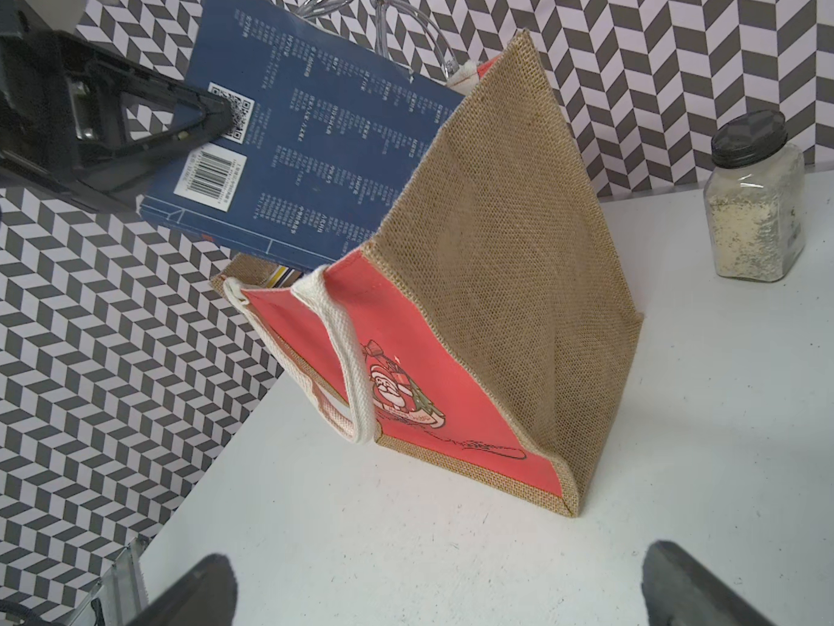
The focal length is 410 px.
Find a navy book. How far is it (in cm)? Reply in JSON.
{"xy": [304, 149], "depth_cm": 26.5}
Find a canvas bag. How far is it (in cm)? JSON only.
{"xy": [493, 262], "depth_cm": 23.1}
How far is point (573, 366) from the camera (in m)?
0.285
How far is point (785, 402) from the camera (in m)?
0.268
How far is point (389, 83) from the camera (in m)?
0.284
